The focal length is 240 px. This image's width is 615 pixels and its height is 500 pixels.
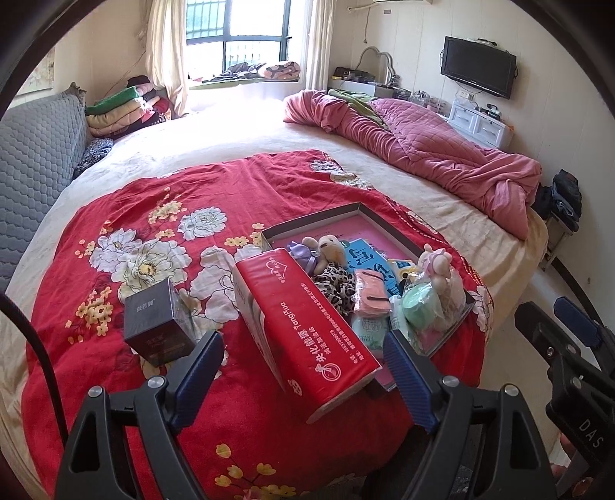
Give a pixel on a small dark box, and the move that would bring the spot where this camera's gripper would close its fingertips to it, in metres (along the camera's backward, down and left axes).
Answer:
(158, 327), offset (-0.086, 0.029, 0.161)

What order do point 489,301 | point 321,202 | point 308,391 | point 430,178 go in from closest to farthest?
point 308,391
point 489,301
point 321,202
point 430,178

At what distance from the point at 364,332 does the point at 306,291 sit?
0.293 ft

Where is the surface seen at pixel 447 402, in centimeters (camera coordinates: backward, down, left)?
(-6.1, 4.6, -4.9)

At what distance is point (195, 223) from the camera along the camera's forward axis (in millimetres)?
440

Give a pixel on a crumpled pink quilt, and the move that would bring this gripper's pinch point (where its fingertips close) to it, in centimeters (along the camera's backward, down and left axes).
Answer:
(434, 154), offset (-53.7, -43.7, -45.6)

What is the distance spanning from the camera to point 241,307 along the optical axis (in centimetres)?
27.2

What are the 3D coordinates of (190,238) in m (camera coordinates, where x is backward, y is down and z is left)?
(-0.407, -0.057, 0.217)

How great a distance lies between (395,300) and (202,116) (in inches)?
63.02

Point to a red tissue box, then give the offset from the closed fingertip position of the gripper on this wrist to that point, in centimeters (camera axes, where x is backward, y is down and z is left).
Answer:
(308, 327), offset (-7.7, 1.8, -0.3)

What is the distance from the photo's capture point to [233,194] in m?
0.520

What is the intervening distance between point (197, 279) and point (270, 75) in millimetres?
3018

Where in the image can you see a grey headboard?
[35,154]

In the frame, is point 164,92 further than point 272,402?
Yes

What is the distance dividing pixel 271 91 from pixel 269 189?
2.728 meters

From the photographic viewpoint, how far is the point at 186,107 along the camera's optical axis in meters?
1.791

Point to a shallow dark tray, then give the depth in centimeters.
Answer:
(319, 217), 43.2 centimeters

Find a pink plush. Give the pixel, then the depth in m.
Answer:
[436,262], 0.263 m

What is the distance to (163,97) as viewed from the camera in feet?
5.188

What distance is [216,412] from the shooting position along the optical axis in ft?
0.700

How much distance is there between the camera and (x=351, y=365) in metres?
0.185

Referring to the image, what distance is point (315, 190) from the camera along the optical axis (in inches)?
20.60

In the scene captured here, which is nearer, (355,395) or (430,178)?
(355,395)
